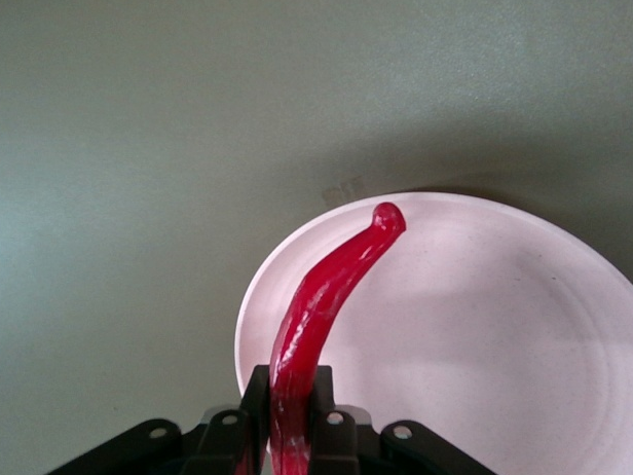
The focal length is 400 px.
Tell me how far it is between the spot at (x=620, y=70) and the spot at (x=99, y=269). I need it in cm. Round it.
Just about 29 cm.
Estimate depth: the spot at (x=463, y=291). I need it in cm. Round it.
About 18 cm from the camera.
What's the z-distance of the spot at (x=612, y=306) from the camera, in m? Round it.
Close to 0.15 m.
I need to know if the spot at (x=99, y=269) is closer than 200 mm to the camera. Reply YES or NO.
NO
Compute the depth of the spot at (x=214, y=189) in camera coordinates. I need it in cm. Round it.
That's 22 cm.
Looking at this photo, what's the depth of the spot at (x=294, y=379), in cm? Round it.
I'd say 13 cm.
